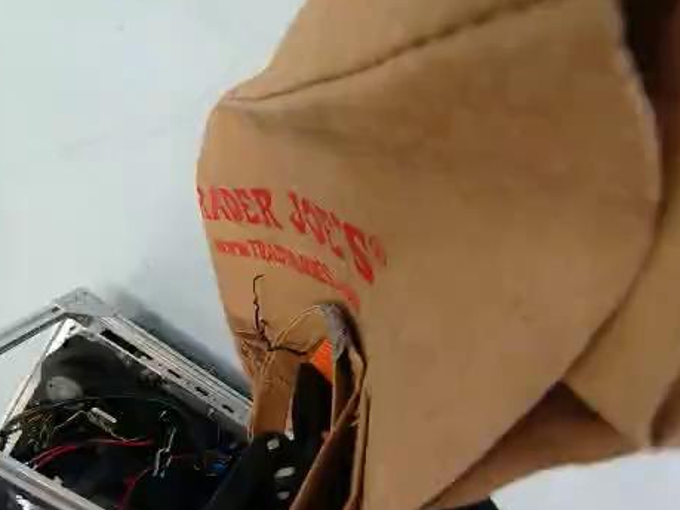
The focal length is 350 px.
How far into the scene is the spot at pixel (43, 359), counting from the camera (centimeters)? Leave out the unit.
54.6
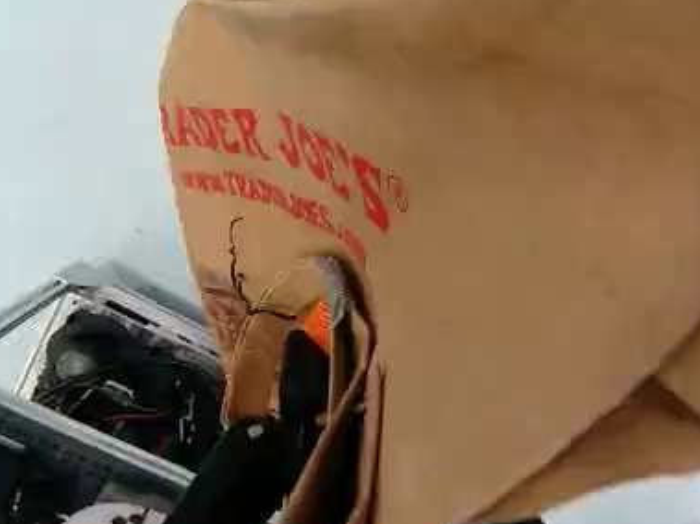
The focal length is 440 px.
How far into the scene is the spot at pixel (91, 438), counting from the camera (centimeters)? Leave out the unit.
41.8
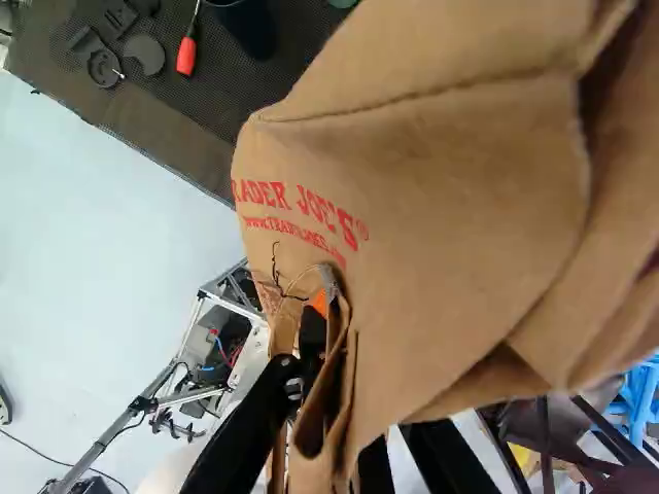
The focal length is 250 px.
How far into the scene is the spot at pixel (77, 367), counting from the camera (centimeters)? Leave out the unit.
141.8
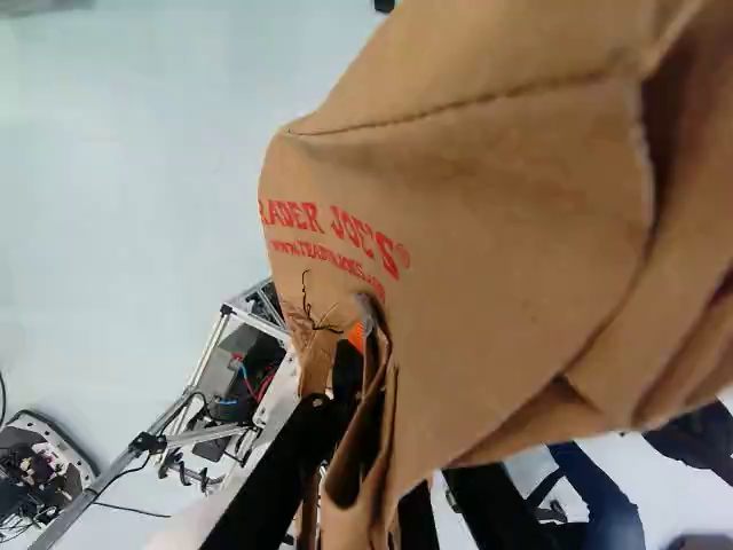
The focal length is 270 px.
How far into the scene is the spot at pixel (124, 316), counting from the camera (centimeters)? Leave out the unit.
122.6
